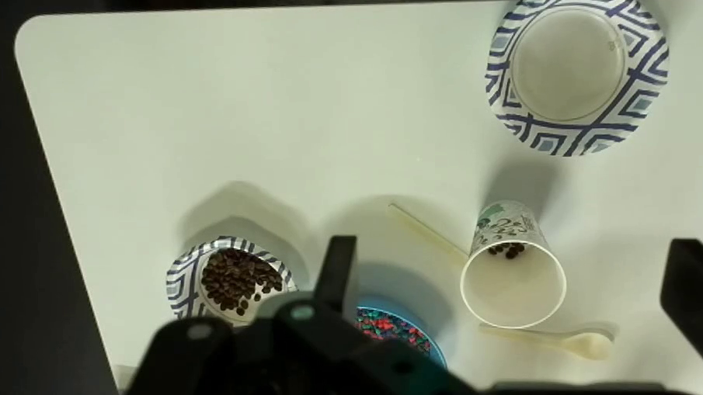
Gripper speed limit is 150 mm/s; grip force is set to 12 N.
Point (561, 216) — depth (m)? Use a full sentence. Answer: Relative to the camera, point (561, 216) sits at a depth of 0.553 meters.
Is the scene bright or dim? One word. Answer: Bright
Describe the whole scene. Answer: A white table with rounded corners is seen from above, with dark gripper parts at the bottom and right edges. On it are a blue-and-white patterned plate or bowl, a smaller patterned bowl of dark brown pieces, a blue-rimmed container of colorful bits, and a paper cup with a few dark pieces inside. A pale stick and a light-colored spoon lie near the cup.
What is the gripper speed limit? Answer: 150 mm/s
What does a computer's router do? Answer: A router passes data between networks, such as a home network and the internet.
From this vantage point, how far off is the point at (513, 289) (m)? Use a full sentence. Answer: The distance between the lens and the point at (513, 289) is 0.523 meters.
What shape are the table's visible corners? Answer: Rounded
